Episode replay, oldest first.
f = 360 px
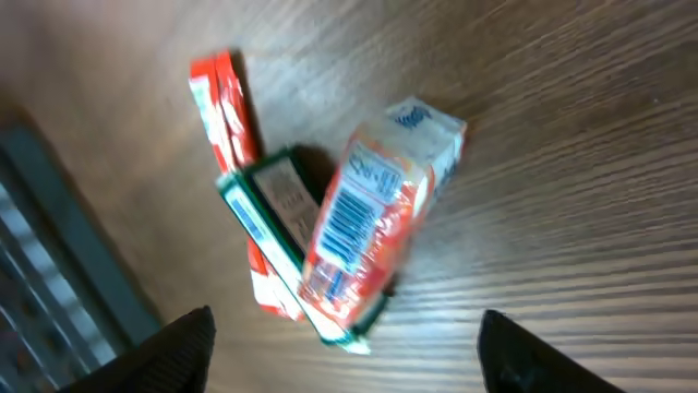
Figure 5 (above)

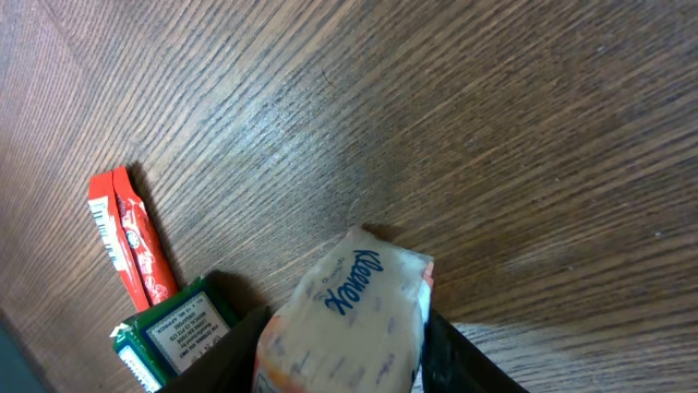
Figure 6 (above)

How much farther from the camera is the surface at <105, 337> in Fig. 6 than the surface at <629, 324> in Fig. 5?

85 millimeters.

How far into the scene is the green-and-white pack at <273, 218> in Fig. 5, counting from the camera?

157 millimeters.

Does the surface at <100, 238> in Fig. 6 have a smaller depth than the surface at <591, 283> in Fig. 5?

No.

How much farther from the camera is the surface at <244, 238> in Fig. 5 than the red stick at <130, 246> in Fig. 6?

79 millimeters.

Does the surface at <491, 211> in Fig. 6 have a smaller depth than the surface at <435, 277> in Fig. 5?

Yes.

